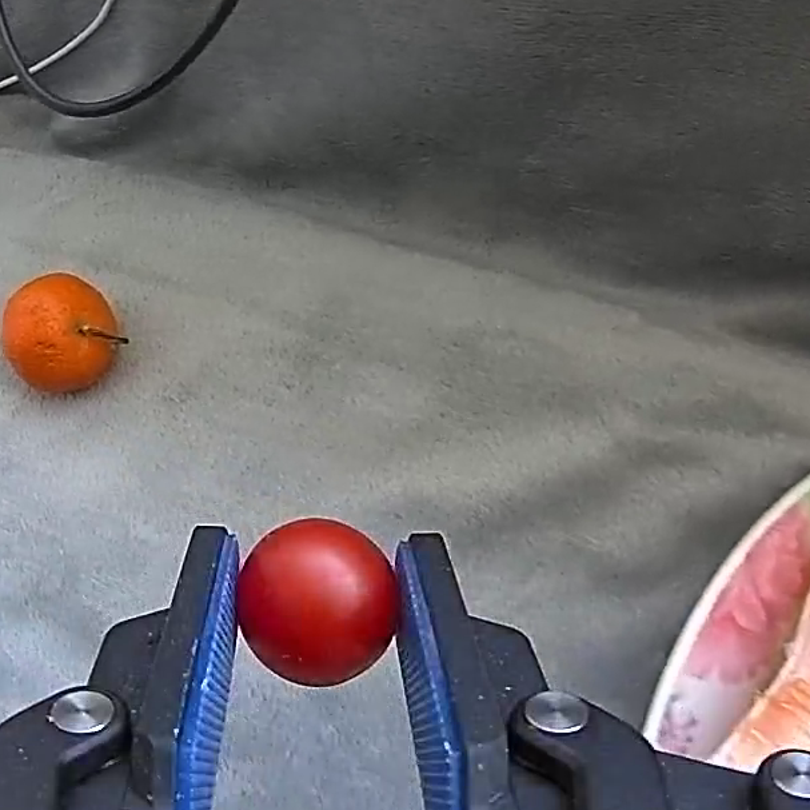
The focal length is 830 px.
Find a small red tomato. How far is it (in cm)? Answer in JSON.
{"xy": [319, 586], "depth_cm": 10.9}
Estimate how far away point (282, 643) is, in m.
0.110
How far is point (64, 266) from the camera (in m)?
0.283
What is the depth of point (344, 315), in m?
0.245
